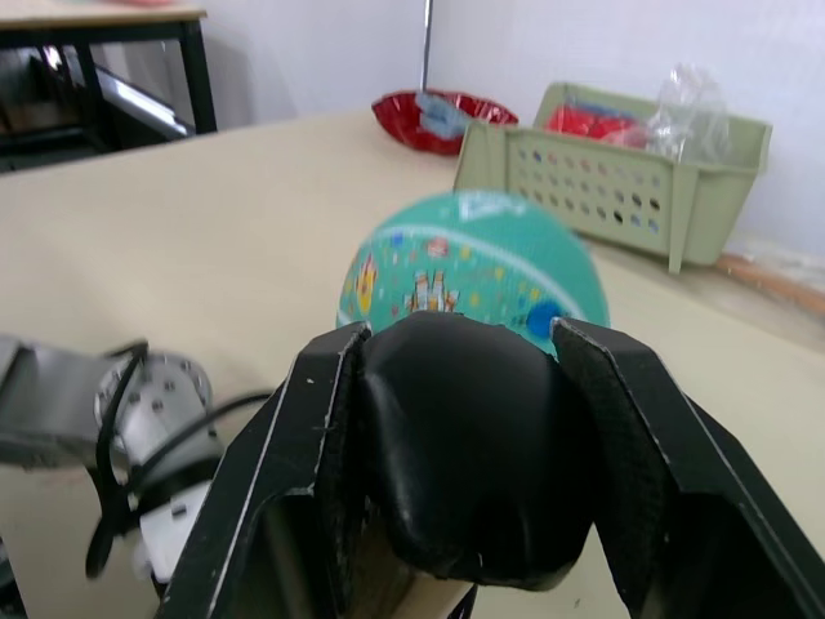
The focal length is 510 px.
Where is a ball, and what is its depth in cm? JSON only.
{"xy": [485, 257], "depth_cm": 27.2}
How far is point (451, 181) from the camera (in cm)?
69.9
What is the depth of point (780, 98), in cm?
63.4
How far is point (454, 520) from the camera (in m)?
0.06
